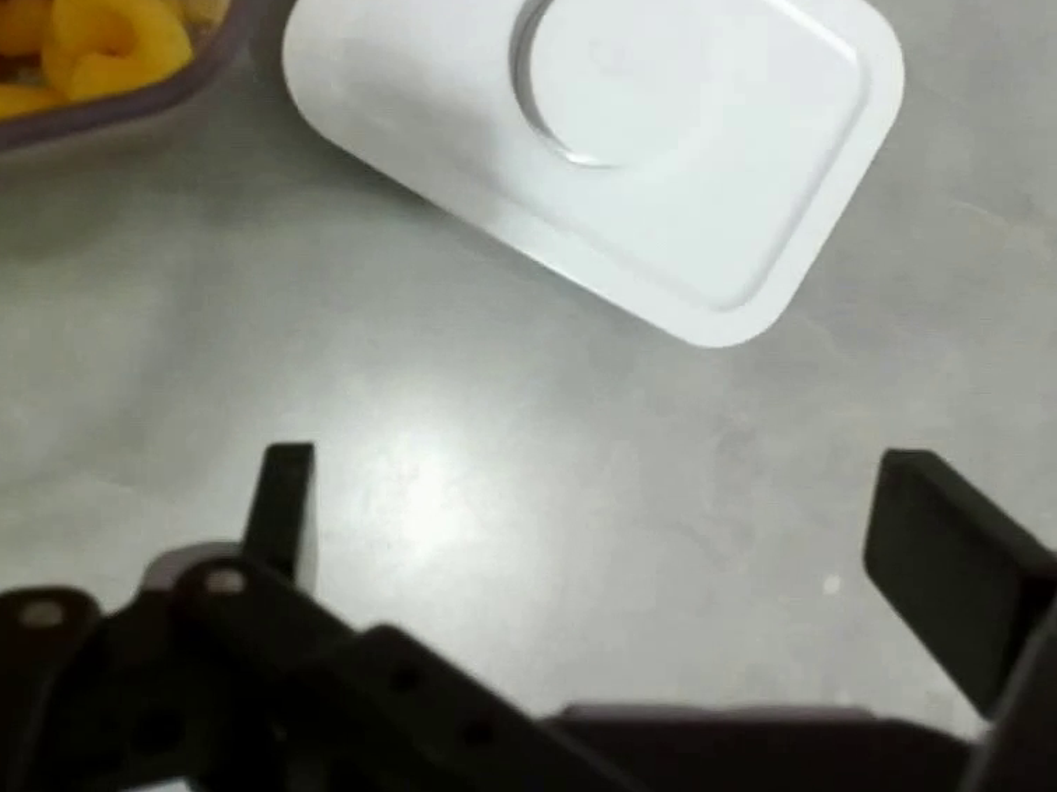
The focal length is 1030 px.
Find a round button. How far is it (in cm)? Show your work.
Location: (611, 59)
Endpoints: (546, 136), (686, 2)
Size in pixels = √((686 − 546)² + (136 − 2)²) = 194 px
True size ≈ 5.8 cm
Depth = focal length × true size / size in pixels = 1030 × 5.8 / 194 = 30.8 cm
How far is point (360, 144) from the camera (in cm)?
29.1
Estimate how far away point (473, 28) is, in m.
0.294
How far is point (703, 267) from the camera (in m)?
0.320
